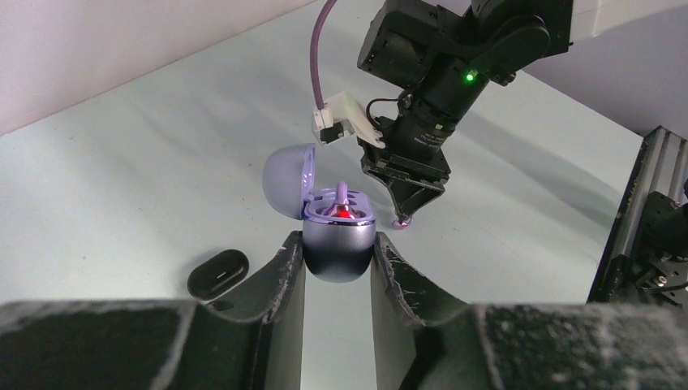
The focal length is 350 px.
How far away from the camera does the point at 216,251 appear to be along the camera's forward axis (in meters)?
0.41

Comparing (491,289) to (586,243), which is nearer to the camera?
(491,289)

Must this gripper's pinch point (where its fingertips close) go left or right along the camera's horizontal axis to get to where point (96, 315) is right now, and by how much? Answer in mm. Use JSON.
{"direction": "left", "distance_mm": 22}

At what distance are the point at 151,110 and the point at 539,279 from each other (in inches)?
23.32

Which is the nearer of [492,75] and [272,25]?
[492,75]

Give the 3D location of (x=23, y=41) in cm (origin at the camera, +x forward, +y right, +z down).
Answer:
(41.5, -38.6, -18.3)

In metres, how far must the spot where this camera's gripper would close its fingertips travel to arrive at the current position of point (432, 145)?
0.24

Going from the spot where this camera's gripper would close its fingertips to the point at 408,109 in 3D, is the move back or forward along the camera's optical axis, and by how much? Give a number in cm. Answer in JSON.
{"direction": "forward", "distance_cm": 20.1}

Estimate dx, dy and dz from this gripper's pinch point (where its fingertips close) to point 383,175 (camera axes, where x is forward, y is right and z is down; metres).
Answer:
(0.224, 0.041, -0.041)

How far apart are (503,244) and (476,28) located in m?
0.30

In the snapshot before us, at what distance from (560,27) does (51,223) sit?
1.758 ft

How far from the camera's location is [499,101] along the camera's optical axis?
663mm

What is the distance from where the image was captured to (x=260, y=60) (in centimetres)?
61.6

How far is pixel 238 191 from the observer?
457 millimetres

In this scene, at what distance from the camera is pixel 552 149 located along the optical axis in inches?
24.00

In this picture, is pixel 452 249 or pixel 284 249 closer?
pixel 284 249

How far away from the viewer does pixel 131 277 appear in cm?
37.4

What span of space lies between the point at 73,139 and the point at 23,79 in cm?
8.7

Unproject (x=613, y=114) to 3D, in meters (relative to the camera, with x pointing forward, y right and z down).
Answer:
(0.732, 0.566, -0.172)

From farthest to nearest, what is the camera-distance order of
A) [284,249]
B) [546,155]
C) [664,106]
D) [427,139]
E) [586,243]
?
[664,106]
[546,155]
[586,243]
[427,139]
[284,249]

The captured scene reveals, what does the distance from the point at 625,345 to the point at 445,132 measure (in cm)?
33.6

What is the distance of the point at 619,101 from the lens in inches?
27.97

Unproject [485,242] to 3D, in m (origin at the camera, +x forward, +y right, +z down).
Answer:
(0.475, 0.190, 0.064)

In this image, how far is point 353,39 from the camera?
0.70m

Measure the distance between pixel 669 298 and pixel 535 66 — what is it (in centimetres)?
52.3

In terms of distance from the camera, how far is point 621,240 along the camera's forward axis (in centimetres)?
51.2

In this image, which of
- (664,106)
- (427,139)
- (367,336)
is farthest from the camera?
(664,106)
